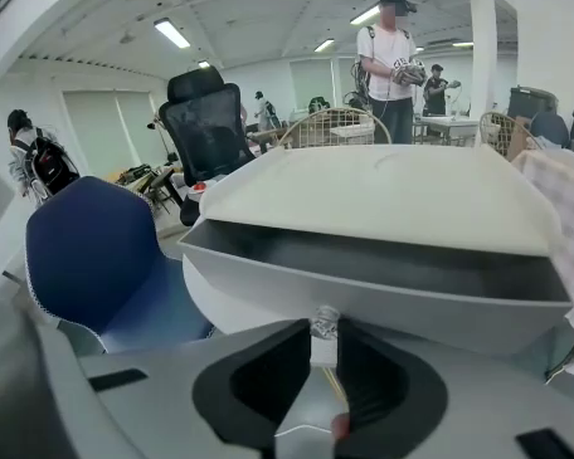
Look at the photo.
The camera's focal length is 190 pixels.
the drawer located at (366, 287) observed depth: 3.1 inches
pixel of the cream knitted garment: no cream knitted garment in this image
